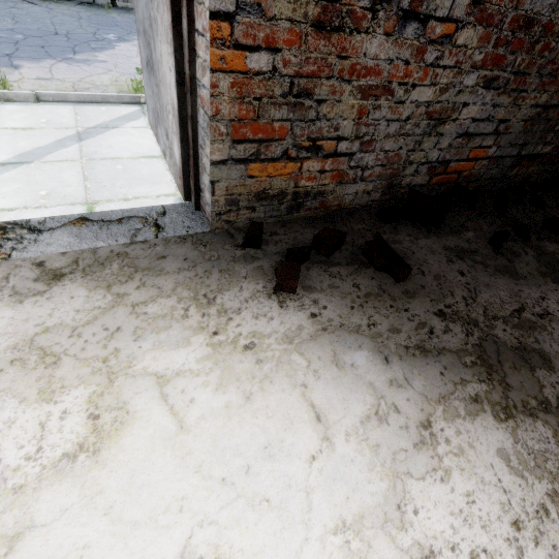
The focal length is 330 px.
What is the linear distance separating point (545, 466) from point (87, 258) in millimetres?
2075

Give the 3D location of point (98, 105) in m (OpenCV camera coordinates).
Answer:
(-3.01, -2.91, 5.69)

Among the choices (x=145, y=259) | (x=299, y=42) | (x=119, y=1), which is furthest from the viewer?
(x=119, y=1)

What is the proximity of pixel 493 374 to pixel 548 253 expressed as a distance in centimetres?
136

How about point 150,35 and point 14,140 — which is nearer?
point 150,35

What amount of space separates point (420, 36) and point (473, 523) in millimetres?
2033

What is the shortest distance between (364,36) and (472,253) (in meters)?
1.42

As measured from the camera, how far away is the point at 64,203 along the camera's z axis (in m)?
3.77

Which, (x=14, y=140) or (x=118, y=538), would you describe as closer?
(x=118, y=538)

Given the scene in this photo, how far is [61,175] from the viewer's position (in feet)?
13.6

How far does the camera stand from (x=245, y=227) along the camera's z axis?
193cm

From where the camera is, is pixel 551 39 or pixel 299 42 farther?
pixel 551 39

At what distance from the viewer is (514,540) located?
3.28 feet

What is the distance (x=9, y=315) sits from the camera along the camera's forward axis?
1336 millimetres

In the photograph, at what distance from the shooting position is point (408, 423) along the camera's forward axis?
123 cm

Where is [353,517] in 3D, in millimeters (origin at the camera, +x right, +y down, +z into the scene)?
(228, 720, 998)

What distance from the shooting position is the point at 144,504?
0.97 metres

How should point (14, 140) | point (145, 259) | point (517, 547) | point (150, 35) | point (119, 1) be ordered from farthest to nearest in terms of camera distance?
point (119, 1)
point (14, 140)
point (150, 35)
point (145, 259)
point (517, 547)

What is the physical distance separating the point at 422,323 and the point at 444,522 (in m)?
0.81

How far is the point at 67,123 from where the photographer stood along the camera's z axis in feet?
16.7

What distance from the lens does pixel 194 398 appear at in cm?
120

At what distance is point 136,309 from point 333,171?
130 centimetres

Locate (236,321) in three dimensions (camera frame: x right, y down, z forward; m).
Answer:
(-0.18, 0.18, 1.45)
